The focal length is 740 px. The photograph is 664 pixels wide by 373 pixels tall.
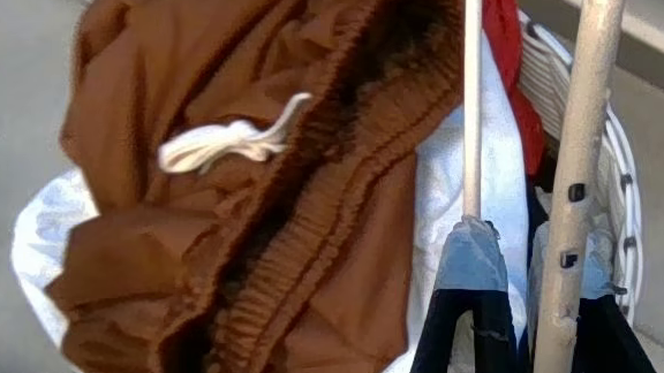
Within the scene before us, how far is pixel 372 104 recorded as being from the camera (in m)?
0.368

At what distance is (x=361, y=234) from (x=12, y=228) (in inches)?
26.22

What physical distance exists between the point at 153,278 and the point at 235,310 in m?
0.049

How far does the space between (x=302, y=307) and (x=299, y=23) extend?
139mm

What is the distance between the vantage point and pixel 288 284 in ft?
1.245

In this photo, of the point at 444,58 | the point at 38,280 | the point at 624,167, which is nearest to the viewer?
the point at 444,58

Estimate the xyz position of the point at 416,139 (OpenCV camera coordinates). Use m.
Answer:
(0.042, -0.022, 0.364)

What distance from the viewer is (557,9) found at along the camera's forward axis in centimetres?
77.0

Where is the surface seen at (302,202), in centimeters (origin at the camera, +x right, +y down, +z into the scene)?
(-1.3, 0.8, 38.1)

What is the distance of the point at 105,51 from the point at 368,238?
0.200 metres

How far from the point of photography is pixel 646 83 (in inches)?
30.27

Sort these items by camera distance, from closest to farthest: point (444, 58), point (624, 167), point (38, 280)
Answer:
point (444, 58) < point (624, 167) < point (38, 280)

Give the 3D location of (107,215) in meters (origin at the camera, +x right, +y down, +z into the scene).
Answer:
(-0.113, 0.016, 0.412)

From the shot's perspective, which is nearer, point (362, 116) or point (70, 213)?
point (362, 116)

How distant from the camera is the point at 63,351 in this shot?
1.530 ft

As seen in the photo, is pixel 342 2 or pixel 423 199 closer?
pixel 342 2

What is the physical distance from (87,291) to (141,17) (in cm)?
14.9

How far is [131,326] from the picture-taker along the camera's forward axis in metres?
0.407

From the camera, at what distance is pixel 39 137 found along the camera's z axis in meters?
0.949

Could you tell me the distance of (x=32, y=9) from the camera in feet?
3.282

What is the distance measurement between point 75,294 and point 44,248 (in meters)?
0.082

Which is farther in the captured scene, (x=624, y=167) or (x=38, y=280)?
(x=38, y=280)

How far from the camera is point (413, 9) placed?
13.80 inches
